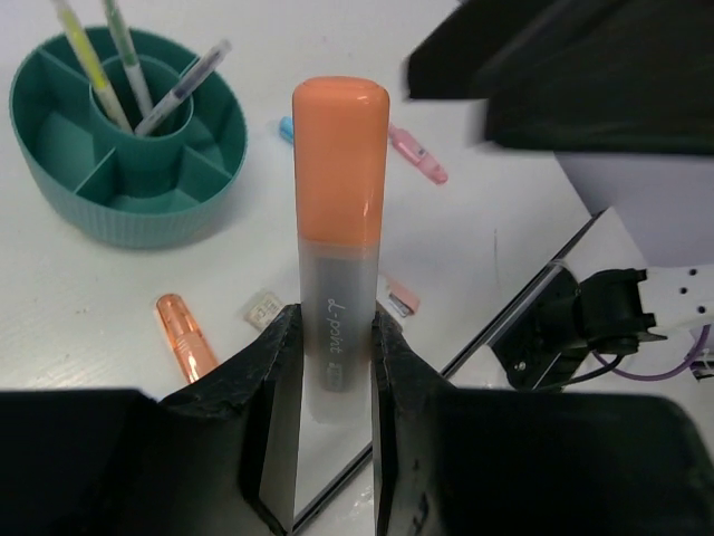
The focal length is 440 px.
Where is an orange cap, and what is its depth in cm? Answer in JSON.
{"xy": [340, 112], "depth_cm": 10.0}
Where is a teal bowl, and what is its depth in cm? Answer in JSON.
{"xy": [132, 190], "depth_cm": 33.9}
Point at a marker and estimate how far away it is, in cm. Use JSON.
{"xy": [214, 56], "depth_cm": 27.8}
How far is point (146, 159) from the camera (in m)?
0.30
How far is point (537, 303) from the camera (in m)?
0.57
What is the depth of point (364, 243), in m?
0.12
